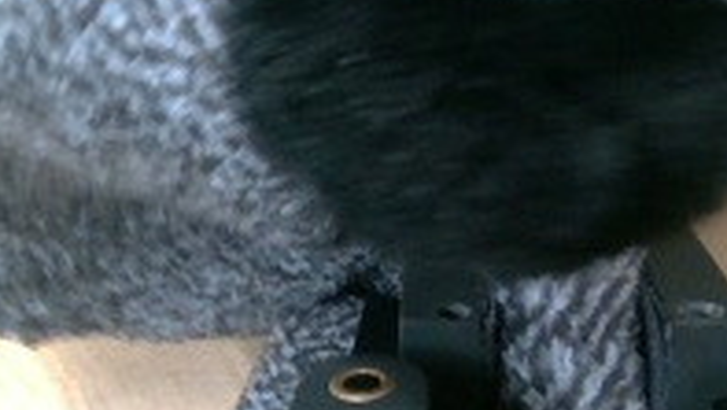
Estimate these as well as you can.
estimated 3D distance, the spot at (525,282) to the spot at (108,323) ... 6.3 cm
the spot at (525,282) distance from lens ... 7.9 cm
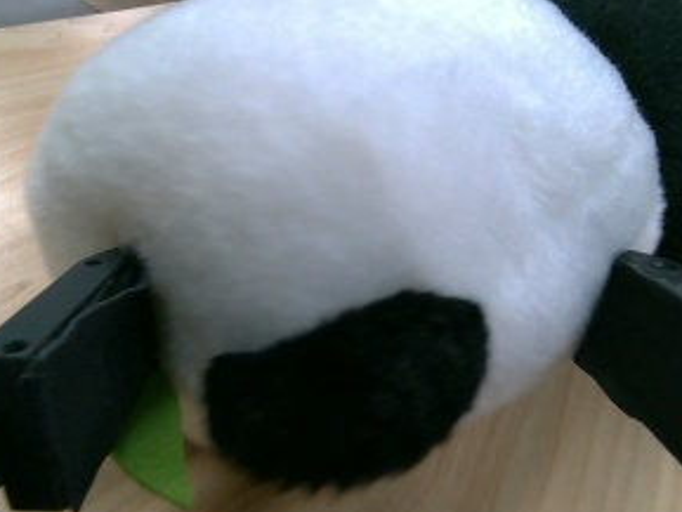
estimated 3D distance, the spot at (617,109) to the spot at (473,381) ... 5.3 cm
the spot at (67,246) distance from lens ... 10.3 cm
